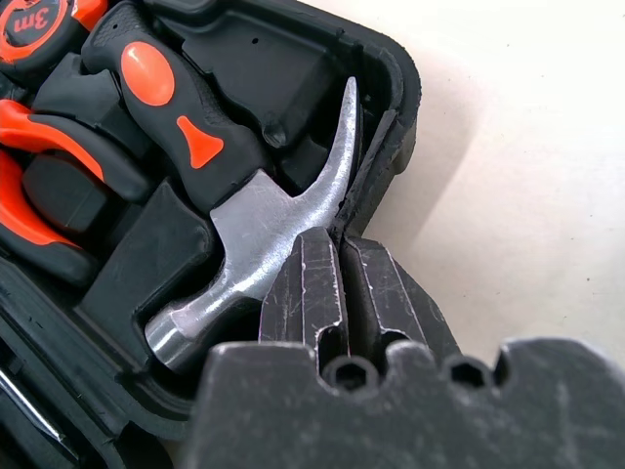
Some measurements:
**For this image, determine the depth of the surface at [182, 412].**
4.0 inches

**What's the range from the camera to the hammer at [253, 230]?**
4.4 inches

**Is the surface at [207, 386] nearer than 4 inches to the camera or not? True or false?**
true

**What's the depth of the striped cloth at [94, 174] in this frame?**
not in frame

